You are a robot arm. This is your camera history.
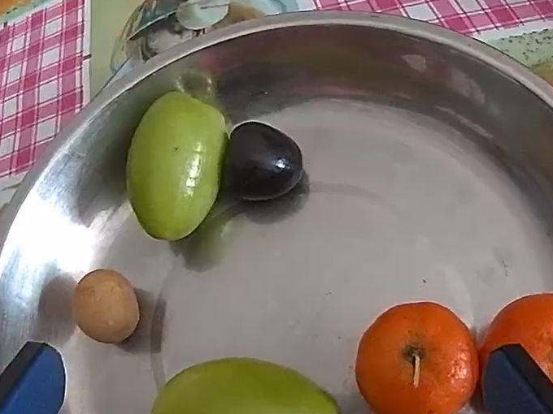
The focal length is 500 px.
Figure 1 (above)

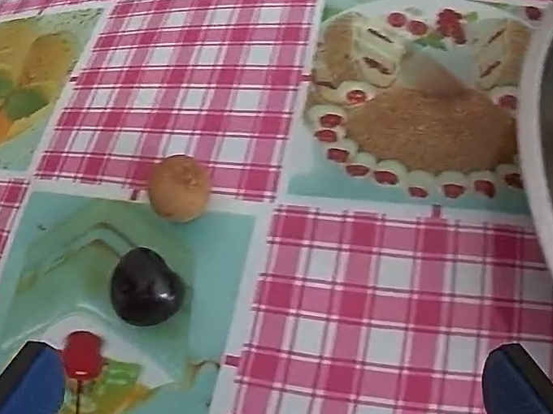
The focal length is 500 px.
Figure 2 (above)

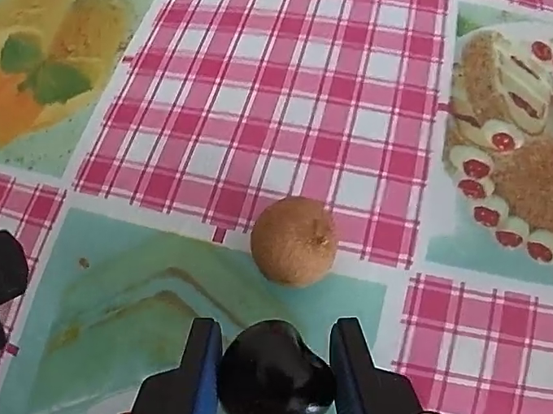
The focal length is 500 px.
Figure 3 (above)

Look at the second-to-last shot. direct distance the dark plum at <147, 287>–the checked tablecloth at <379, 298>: 7.9 cm
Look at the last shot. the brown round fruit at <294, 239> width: 2.4 cm
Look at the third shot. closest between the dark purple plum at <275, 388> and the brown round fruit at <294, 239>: the dark purple plum
